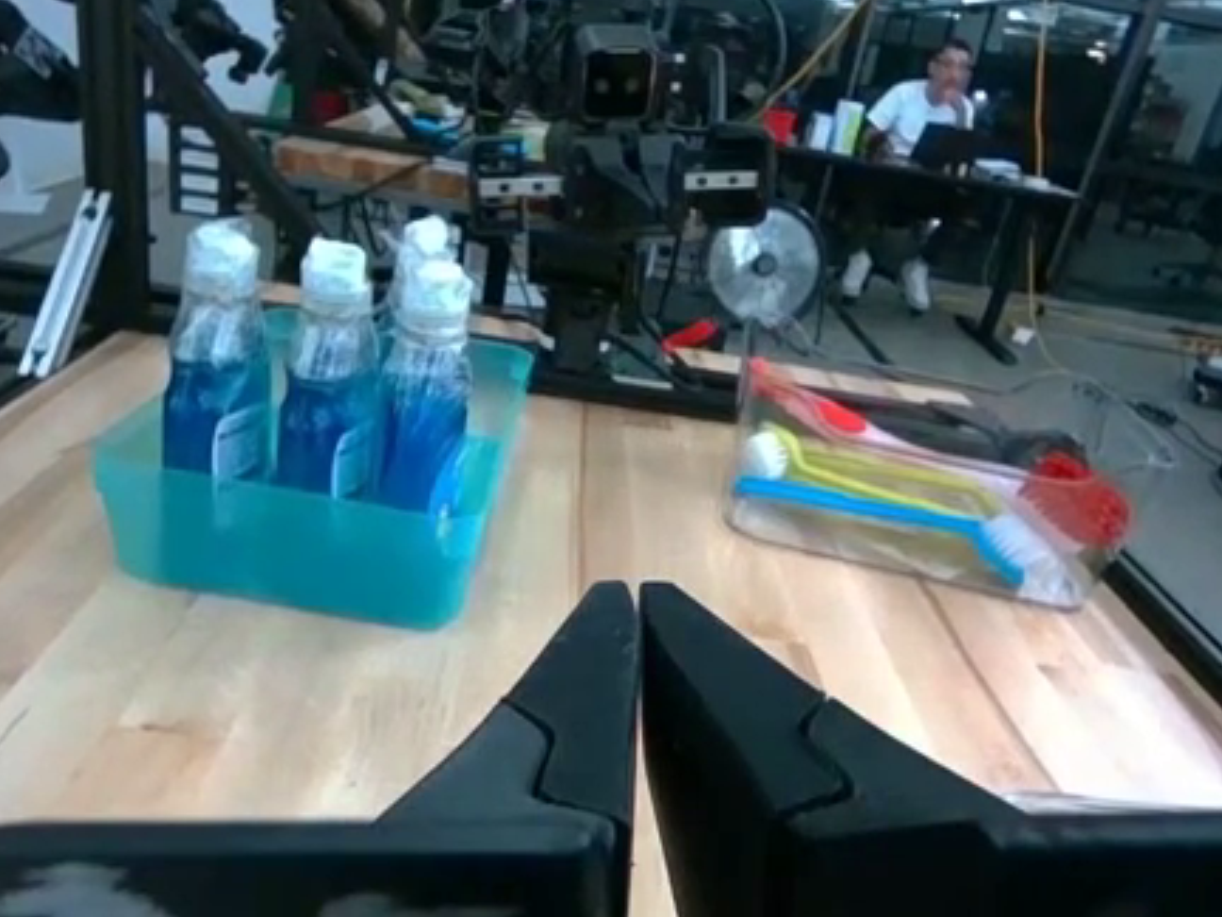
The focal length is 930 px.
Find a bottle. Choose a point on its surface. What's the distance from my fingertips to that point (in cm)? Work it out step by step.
Where the fingertips would meet: at (657, 638), depth ≈ 10.9 cm
Bottle: at (329, 448), depth ≈ 41.4 cm
Ahead = object depth - fingertip depth = 41.4 - 10.9 = 30.5 cm
Right of the fingertips ≈ -11.7 cm
Down from the fingertips ≈ -3.3 cm
Straight-line distance = √(ahead² + right² + down²) = √(30.5² + (-11.7)² + (-3.3)²) = 32.8 cm
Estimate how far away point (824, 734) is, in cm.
7.0
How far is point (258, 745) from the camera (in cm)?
36.6
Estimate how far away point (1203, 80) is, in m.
3.985
